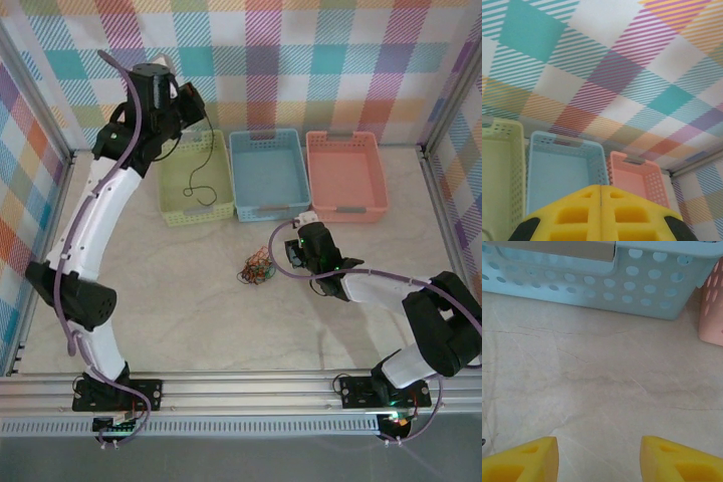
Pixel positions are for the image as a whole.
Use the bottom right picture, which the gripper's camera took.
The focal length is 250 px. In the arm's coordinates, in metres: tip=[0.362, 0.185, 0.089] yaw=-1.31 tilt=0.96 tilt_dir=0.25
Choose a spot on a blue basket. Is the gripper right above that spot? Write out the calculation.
Blue basket: at (586, 280)
Going straight down, the gripper lands at: (597, 466)
Error right in the image ≈ -0.008 m
Error up in the image ≈ 0.119 m
Image right, in the arm's axes = (cos(yaw), sin(yaw)) = (cos(-1.31), sin(-1.31)) = (0.258, -0.966)
Image up, in the arm's axes = (-sin(yaw), cos(yaw)) = (0.966, 0.258)
Move = error right · image right + error up · image up = -0.008 · (0.258, -0.966) + 0.119 · (0.966, 0.258) = (0.113, 0.038) m
New position = tip + move = (0.362, 0.185) + (0.113, 0.038) = (0.475, 0.223) m
Distance to move = √(0.113² + 0.038²) = 0.119 m
Lined up (within 0.02 m)? 0.119 ≥ 0.02, so no
